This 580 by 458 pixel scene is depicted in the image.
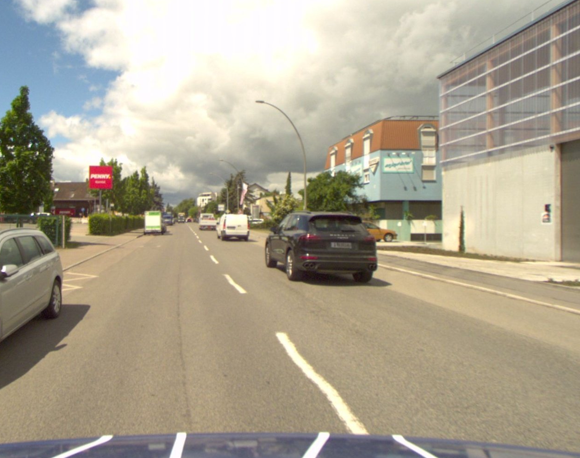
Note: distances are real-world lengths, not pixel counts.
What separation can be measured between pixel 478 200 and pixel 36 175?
27.1 metres

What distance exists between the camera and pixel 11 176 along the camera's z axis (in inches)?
765

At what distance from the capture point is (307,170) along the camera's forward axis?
30947mm

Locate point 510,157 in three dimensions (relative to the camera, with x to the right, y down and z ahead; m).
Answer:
(11.90, -4.12, 28.26)

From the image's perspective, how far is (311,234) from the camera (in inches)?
378

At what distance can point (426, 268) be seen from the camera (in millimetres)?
15379

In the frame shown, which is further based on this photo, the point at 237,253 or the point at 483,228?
the point at 483,228

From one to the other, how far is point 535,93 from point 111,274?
24444 millimetres

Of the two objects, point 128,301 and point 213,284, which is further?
point 213,284

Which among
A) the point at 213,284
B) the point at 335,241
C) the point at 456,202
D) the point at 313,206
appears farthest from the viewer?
the point at 313,206

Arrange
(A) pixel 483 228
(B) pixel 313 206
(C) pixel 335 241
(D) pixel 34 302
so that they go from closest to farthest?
(D) pixel 34 302, (C) pixel 335 241, (A) pixel 483 228, (B) pixel 313 206

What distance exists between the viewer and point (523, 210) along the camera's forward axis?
2738 centimetres

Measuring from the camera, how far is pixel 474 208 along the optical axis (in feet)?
102

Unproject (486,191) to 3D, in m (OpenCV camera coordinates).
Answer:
(11.40, -2.36, 30.13)

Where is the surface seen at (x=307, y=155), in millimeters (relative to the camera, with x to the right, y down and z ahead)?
(739, -5136, 30822)

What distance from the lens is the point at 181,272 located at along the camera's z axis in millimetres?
12858

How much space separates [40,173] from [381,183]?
31471 millimetres

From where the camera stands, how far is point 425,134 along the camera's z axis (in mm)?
44575

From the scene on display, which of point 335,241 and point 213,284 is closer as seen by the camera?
point 335,241

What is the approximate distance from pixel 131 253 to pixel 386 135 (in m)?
30.9

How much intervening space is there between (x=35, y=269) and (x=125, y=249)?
58.0 ft

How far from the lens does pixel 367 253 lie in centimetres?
916

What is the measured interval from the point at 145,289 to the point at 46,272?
158 inches
